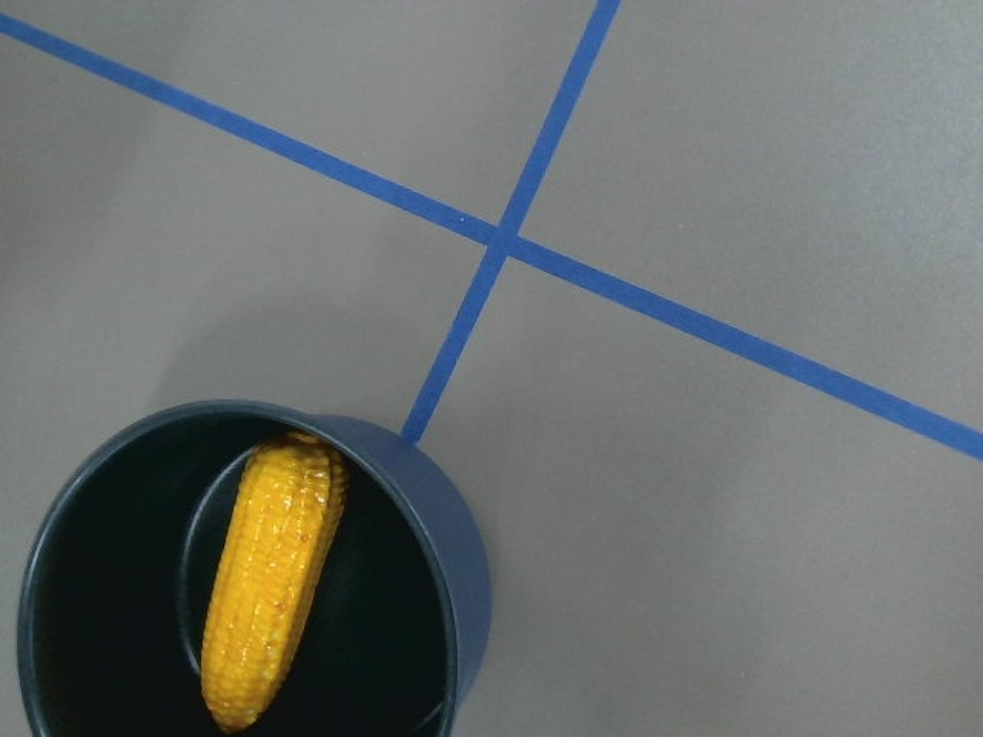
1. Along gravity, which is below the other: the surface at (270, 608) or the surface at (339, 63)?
surface at (339, 63)
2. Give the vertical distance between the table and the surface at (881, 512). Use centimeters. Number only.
0.0
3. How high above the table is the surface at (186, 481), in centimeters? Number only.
2.0
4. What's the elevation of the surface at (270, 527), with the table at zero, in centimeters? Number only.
2.9
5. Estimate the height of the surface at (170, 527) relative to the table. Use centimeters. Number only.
1.5
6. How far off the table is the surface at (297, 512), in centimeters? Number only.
2.6
